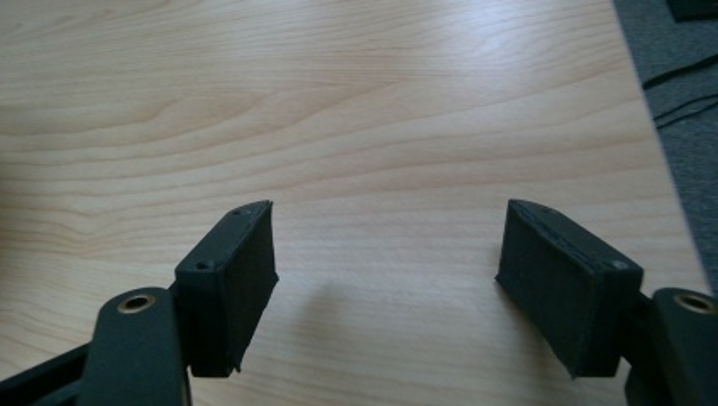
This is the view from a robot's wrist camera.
greater camera distance (pixel (249, 149), pixel (637, 244))	pixel (249, 149)
3D distance between pixel (249, 149) and pixel (469, 320)	112 mm
nearest pick (pixel (469, 320), pixel (332, 151))	pixel (469, 320)
pixel (610, 100) depth	137 mm
pixel (364, 388) distance from viewpoint	106 mm
estimated depth of pixel (297, 339)	117 mm
